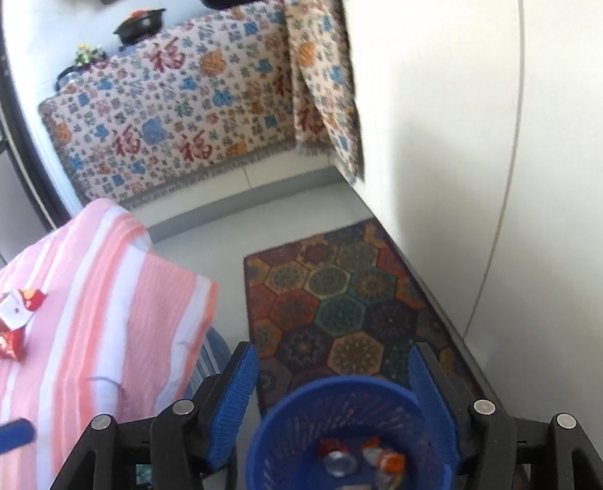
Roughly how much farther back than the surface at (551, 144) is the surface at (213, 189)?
Approx. 91.7 cm

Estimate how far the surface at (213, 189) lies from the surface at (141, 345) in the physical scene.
Approx. 94.2 cm

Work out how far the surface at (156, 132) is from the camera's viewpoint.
Approx. 91.2 cm

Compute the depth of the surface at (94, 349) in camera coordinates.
Approx. 20.8 cm

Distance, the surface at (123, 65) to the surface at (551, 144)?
Approx. 111.6 cm

